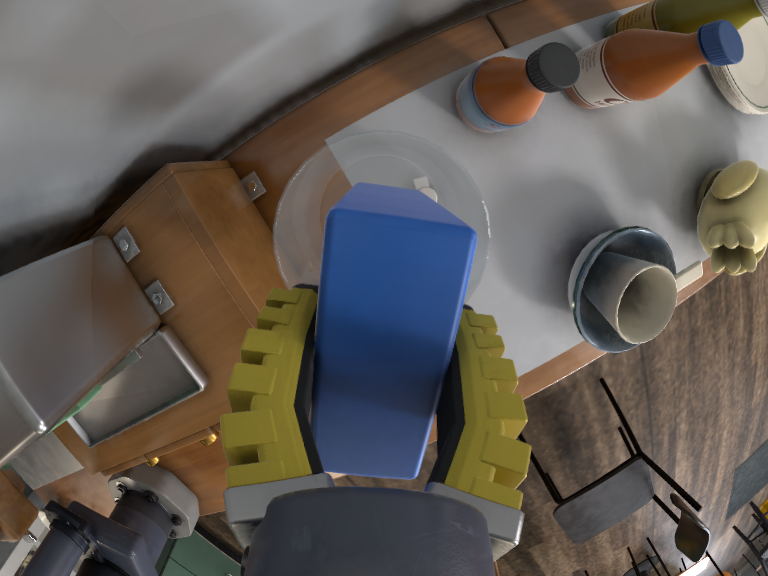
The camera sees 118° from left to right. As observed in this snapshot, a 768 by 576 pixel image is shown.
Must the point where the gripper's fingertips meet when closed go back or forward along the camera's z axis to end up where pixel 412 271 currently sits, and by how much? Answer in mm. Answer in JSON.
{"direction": "back", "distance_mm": 27}

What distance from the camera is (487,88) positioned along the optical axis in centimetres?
23.4

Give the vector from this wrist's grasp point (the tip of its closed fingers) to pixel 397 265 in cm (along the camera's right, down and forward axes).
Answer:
(0.5, -2.5, -2.8)

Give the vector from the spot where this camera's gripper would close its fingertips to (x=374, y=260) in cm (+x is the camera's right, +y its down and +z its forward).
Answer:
(-0.1, -2.6, -2.8)

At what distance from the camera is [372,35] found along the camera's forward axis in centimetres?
27.2

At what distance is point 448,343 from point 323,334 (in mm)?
34

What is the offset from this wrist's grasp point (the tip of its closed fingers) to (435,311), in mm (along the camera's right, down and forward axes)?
(15, -13, -23)

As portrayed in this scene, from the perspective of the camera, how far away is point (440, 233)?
0.091 metres

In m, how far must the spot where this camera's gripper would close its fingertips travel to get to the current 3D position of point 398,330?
0.023

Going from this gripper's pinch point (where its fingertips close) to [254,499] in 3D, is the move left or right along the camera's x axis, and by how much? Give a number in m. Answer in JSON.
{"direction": "left", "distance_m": 0.023}

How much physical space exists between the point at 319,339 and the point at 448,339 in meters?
0.035

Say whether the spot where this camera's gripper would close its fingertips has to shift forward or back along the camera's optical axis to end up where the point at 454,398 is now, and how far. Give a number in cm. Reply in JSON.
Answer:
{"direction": "back", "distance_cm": 2.7}

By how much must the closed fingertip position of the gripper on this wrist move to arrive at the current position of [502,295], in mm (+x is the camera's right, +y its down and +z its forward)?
(126, -11, 257)

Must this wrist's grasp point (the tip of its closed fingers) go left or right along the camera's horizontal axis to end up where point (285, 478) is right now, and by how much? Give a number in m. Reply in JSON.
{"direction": "left", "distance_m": 0.018}

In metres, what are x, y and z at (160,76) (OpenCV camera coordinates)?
(-0.118, -0.112, 0.150)

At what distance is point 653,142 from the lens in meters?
0.319

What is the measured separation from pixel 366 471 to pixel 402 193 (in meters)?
0.117

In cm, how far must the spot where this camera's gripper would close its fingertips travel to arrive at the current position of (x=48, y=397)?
18.4

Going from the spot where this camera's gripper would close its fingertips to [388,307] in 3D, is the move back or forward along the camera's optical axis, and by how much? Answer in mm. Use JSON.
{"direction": "back", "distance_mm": 24}

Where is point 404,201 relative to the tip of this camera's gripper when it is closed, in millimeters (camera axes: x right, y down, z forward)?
(9, -50, 8)
